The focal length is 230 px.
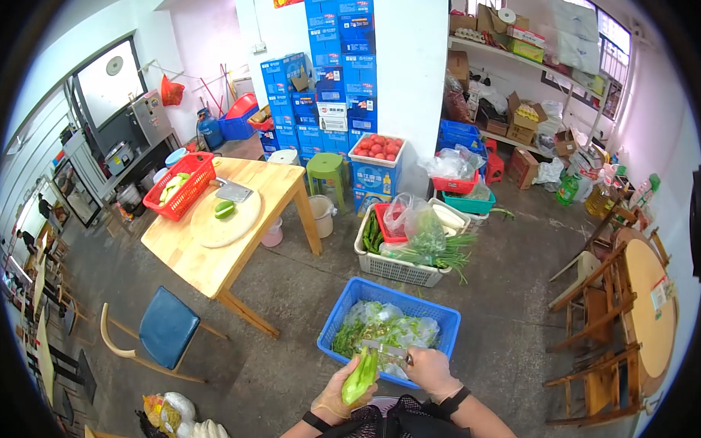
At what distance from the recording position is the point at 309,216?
1.26 m

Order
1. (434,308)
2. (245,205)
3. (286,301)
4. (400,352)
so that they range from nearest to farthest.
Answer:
(400,352) → (245,205) → (434,308) → (286,301)

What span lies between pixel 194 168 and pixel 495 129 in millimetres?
2537

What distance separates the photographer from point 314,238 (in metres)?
1.41

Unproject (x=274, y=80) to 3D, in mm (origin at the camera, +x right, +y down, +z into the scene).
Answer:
(-504, -910, 1284)

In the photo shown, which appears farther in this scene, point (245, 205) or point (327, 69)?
point (327, 69)

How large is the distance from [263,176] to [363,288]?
0.74m

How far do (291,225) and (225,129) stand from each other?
1374 millimetres

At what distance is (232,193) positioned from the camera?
89.9cm

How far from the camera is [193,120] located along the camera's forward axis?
69.29 inches

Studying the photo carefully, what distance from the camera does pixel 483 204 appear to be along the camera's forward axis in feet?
4.32

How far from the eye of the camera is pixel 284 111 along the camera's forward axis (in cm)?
146.0

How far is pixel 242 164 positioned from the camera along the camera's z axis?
1.11 m

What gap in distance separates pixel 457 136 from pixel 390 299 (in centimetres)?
121.3

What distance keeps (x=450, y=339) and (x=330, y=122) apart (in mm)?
1460

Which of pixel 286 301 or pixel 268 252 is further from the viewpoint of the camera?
pixel 268 252

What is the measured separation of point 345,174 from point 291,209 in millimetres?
479

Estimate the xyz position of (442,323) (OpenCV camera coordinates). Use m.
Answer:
(0.491, 0.560, 1.090)

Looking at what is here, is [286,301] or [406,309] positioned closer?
[406,309]

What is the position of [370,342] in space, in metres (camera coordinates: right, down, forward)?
(0.037, 0.231, 0.390)

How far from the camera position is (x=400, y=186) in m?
1.68

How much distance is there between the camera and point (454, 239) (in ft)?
4.02

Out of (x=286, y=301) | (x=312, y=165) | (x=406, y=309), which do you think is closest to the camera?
(x=406, y=309)
